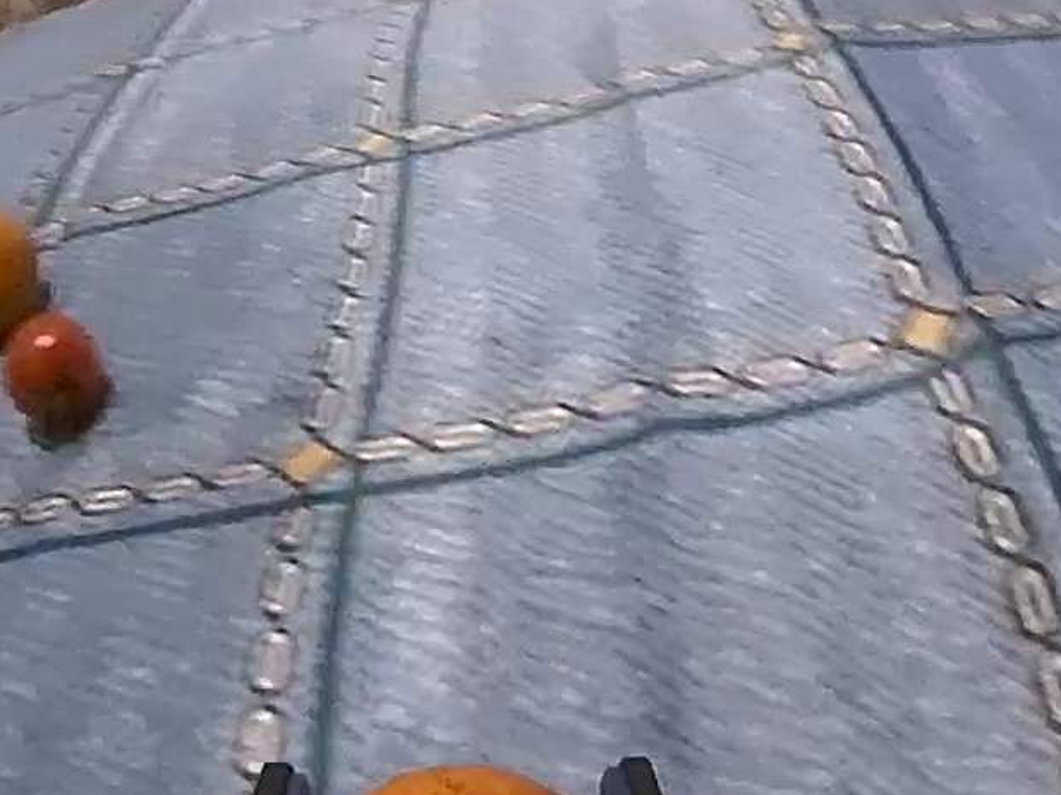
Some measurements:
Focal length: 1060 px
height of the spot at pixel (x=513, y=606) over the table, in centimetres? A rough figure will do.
Roughly 0 cm
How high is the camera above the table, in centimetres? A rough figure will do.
Roughly 14 cm
